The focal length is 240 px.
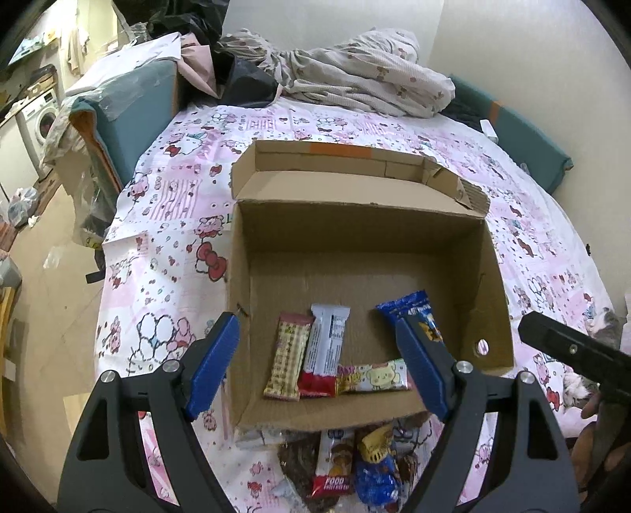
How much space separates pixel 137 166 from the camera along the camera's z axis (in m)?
0.382

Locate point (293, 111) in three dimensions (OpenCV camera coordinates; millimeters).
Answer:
(-76, -459, 695)

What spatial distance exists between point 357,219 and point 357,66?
84.0cm

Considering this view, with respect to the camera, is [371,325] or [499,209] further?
[499,209]

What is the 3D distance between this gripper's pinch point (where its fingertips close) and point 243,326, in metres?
0.117

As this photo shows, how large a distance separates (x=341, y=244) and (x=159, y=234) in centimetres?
26.6

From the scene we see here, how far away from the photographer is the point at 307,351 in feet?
0.798

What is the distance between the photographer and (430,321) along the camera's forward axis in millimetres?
246

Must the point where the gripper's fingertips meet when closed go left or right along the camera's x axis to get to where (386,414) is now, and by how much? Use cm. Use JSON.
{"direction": "right", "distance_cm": 5.5}

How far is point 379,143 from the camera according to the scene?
58.1 centimetres

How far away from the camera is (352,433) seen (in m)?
0.195

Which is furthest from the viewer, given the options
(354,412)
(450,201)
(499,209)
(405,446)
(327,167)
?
(499,209)

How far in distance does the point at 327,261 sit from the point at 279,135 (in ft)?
1.302

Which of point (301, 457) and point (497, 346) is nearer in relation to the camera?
point (301, 457)

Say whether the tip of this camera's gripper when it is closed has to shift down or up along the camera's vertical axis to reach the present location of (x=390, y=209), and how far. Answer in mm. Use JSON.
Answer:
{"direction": "up", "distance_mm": 76}

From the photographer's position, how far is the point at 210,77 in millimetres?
636

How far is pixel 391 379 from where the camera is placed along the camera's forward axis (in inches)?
8.67

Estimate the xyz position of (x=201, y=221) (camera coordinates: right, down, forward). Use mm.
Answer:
(-183, -50, 353)

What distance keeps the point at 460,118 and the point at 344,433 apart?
134.4 centimetres

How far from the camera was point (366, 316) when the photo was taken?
0.907 ft

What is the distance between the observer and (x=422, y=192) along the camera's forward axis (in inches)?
11.49

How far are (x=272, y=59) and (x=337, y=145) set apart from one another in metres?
0.957

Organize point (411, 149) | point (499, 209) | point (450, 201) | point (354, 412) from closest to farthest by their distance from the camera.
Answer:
point (354, 412)
point (450, 201)
point (499, 209)
point (411, 149)

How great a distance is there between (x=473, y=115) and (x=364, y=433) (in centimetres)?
138.2

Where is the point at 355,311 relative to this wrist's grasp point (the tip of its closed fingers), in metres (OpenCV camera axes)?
(0.046, 0.033, 0.147)

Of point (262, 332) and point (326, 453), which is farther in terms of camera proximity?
point (262, 332)

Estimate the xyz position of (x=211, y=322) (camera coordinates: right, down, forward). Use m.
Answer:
(-0.126, 0.083, 0.263)
